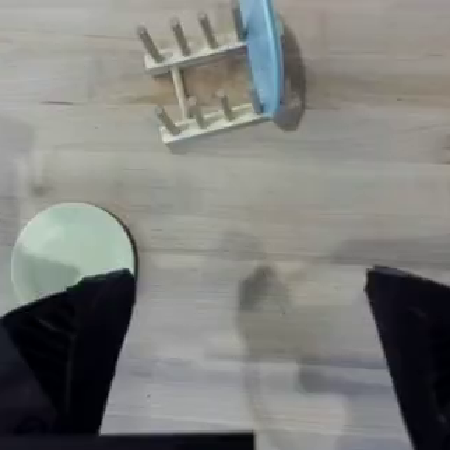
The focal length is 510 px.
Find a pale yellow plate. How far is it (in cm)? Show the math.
Pixel: (74, 242)
Edges: (12, 261), (126, 230)
Size in the image = √((126 - 12)² + (261 - 230)²) = 118 px
Physical size ≈ 11.2 cm
Distance = focal length · physical size / size in the image = 510 · 11.2 / 118 = 48.4 cm
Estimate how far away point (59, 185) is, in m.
0.473
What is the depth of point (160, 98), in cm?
46.9
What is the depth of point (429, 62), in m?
0.448
